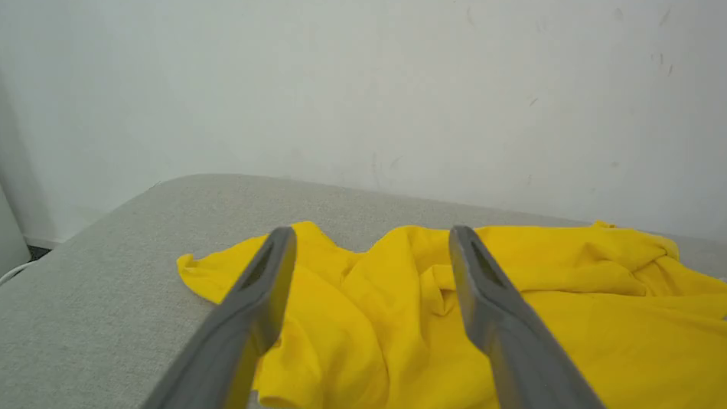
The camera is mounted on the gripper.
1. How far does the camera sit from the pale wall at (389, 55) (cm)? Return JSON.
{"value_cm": 55.7}
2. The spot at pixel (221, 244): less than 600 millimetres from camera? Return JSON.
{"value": true}
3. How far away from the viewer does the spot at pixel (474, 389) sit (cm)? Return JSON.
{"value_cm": 22.1}
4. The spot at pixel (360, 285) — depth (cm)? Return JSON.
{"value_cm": 27.2}
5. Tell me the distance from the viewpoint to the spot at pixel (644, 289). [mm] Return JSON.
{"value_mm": 282}
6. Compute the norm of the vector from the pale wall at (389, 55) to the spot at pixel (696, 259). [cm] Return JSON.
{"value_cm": 46.5}
